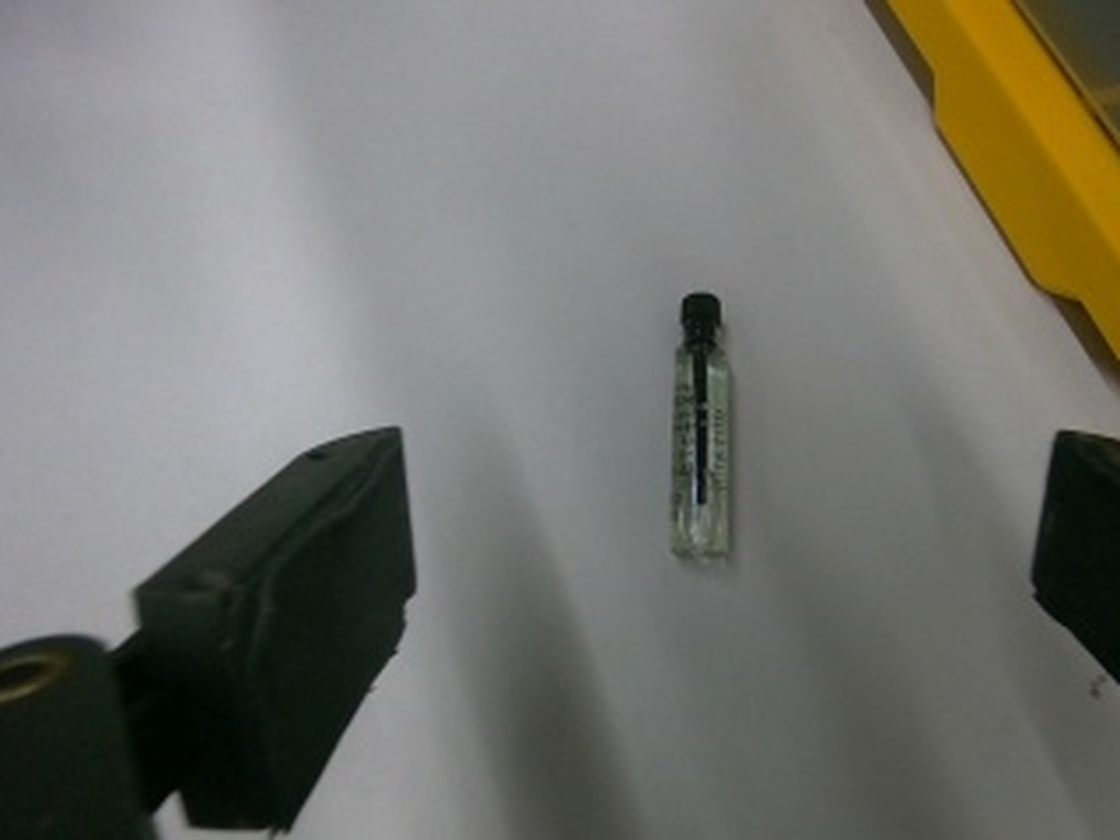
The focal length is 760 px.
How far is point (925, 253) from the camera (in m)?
0.17
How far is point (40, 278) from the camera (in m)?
0.14
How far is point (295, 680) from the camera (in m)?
0.07
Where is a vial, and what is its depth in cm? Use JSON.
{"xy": [701, 397], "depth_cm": 14.5}
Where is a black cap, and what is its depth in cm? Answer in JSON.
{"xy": [701, 306], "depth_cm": 15.1}
